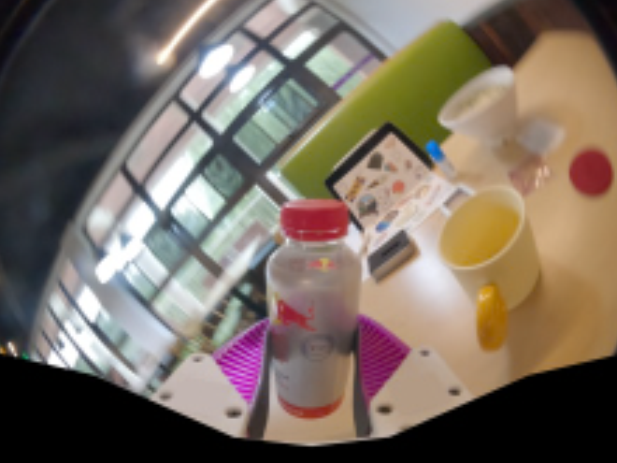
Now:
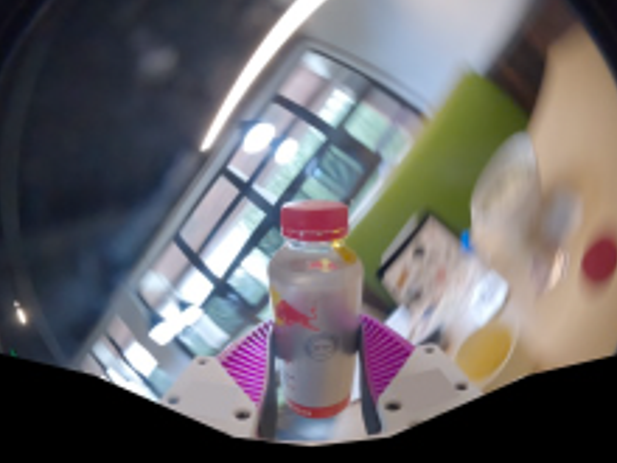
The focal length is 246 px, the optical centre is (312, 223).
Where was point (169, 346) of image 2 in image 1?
[113, 285]
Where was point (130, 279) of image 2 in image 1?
[77, 216]
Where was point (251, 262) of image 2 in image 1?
[194, 191]
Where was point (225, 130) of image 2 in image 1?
[182, 58]
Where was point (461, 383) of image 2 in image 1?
on the gripper
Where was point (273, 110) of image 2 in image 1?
[235, 38]
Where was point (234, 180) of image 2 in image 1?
[184, 108]
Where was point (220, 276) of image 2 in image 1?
[163, 207]
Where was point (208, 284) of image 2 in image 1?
[151, 216]
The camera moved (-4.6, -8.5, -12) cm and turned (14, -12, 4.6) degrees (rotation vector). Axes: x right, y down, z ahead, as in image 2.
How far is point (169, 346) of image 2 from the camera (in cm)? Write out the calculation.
In image 1: (113, 285)
Lens distortion: too large to triangulate
Depth by eye ≈ 297.8 cm
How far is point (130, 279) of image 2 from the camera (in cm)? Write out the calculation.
In image 1: (77, 216)
Lens distortion: too large to triangulate
Depth by eye ≈ 322.2 cm
